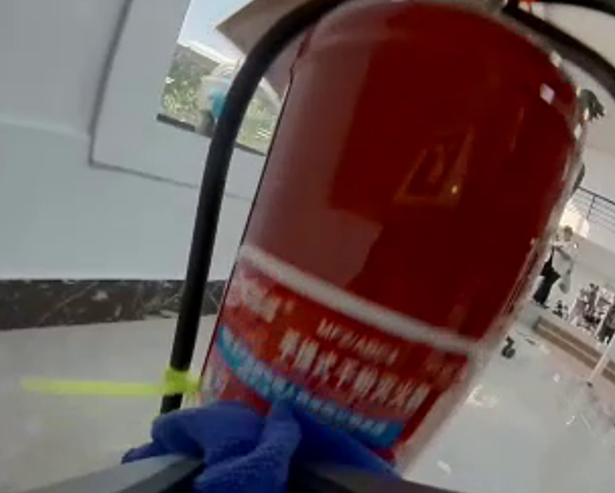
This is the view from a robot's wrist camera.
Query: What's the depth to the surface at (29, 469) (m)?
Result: Roughly 0.176 m.
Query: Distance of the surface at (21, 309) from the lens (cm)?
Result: Estimated at 35.7 cm.
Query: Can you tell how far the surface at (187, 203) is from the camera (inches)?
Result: Roughly 22.3 in from the viewpoint.
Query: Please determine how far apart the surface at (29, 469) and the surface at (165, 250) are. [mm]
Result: Just about 441 mm.
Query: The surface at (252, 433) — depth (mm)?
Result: Looks like 85 mm.
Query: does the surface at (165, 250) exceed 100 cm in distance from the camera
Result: No
